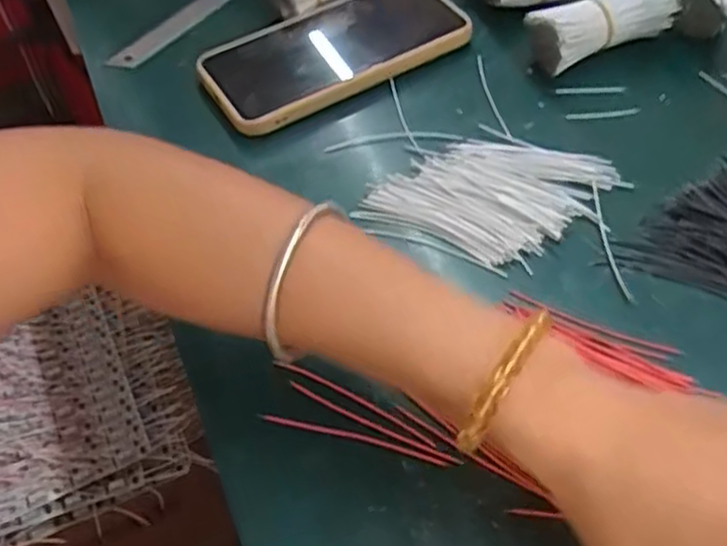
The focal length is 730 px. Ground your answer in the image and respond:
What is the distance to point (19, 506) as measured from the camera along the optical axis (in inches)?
23.37

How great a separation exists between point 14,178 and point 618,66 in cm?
34.5

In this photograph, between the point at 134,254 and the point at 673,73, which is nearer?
the point at 134,254

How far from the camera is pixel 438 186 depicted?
0.396 meters

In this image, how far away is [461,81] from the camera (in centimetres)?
45.0

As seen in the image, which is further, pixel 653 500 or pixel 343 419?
pixel 343 419

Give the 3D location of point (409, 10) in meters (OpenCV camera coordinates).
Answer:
(0.031, -0.174, 0.484)

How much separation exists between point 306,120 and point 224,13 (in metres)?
0.119

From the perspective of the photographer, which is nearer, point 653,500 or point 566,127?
point 653,500

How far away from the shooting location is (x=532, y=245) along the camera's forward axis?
1.215ft

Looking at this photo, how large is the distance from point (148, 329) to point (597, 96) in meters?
0.465

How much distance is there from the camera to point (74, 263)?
0.292 m

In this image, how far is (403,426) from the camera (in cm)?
31.8

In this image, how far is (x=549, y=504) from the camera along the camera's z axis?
0.959ft

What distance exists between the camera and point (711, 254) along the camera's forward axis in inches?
14.00

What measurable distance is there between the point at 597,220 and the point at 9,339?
0.554 m

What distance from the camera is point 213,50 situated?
1.518 ft

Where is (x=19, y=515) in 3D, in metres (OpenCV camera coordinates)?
(-0.272, 0.191, 0.590)

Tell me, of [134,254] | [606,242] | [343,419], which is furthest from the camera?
[606,242]

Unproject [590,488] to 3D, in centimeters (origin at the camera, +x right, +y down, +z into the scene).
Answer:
(7.4, 7.0, 23.6)

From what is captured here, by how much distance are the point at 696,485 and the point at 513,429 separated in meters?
0.058

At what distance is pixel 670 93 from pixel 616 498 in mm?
288

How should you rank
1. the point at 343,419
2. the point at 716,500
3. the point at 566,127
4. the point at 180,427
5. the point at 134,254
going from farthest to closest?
the point at 180,427 → the point at 566,127 → the point at 343,419 → the point at 134,254 → the point at 716,500
